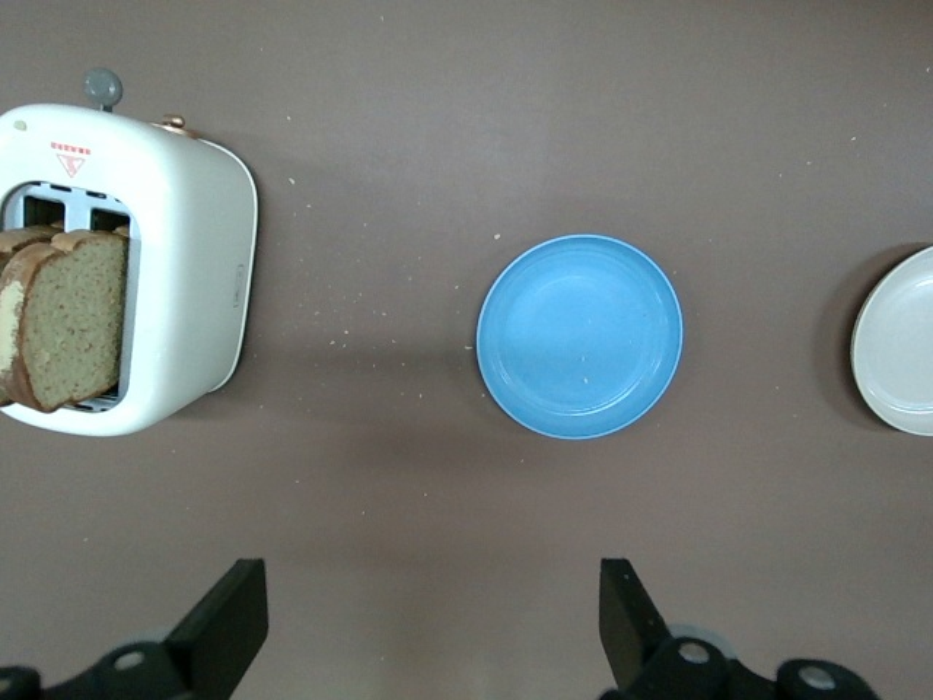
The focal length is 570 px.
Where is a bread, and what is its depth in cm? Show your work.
Location: (63, 288)
Opposite edges: (55, 409), (65, 233)
Apparent size = sqrt((65 - 55)^2 + (409 - 233)^2) = 176 px
Actual size: about 10.8 cm
Depth = focal length * actual size / apparent size = 570 * 10.8 / 176 = 35.0 cm
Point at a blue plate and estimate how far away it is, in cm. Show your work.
Location: (580, 321)
Opposite edges: (477, 336), (681, 336)
Apparent size = 681 - 477 = 204 px
Actual size: about 19.8 cm
Depth = focal length * actual size / apparent size = 570 * 19.8 / 204 = 55.3 cm
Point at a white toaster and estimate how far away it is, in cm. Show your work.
Location: (79, 166)
Opposite edges: (129, 118), (129, 432)
Apparent size = 432 - 118 = 314 px
Actual size: about 21.3 cm
Depth = focal length * actual size / apparent size = 570 * 21.3 / 314 = 38.7 cm
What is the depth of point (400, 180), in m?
0.524
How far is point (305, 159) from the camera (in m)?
0.516
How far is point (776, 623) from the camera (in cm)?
64.0
